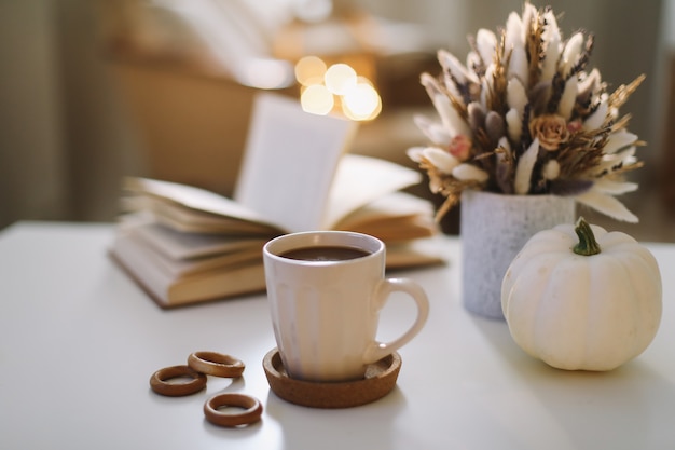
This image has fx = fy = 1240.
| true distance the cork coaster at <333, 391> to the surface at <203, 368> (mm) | 104 |
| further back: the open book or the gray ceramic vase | open book |
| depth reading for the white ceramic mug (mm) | 869 |
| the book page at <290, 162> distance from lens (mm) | 1205 |
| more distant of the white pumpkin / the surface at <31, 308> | surface at <31, 308> |
